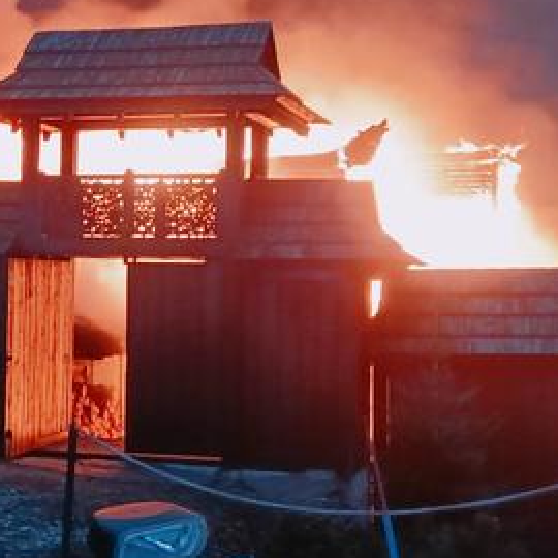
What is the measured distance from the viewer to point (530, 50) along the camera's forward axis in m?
54.8

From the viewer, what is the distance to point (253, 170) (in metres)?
17.3

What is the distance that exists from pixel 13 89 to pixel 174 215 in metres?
3.17

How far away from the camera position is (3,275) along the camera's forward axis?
16253mm

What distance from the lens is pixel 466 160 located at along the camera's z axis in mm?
28765

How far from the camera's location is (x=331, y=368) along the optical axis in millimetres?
15769

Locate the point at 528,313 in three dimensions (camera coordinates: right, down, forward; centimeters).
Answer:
(331, 44, 1613)

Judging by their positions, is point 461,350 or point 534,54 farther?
point 534,54

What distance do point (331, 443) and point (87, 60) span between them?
6679 millimetres

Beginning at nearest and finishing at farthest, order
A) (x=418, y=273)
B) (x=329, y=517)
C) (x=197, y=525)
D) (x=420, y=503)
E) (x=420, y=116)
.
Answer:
(x=197, y=525), (x=329, y=517), (x=420, y=503), (x=418, y=273), (x=420, y=116)

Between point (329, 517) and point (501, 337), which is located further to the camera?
point (501, 337)

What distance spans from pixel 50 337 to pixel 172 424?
2365mm

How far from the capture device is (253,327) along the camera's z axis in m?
16.1

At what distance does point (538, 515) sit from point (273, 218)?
205 inches

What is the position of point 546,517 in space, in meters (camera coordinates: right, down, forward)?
(3.42, 3.07, 15.72)

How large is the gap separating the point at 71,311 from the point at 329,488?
16.7 ft

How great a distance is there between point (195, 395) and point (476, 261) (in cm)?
1243

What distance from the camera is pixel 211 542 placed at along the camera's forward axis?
39.1 feet

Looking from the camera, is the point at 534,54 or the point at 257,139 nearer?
the point at 257,139

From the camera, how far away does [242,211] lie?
1628cm

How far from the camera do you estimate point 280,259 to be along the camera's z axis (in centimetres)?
1575

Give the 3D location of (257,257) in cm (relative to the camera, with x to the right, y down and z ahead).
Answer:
(-30, -30, 1584)

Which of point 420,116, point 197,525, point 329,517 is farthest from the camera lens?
point 420,116
